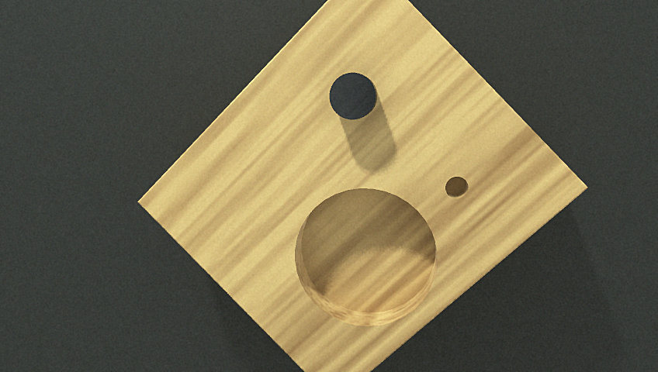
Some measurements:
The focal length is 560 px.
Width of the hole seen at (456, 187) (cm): 0.7
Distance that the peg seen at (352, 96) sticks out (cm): 0.8
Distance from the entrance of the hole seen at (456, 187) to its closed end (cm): 0.6
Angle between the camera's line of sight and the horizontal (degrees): 78
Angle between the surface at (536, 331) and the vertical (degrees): 90
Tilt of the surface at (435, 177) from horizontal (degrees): 0
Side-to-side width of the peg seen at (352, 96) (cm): 1.3
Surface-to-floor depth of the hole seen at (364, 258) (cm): 1.1
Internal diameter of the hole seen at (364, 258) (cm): 4.4
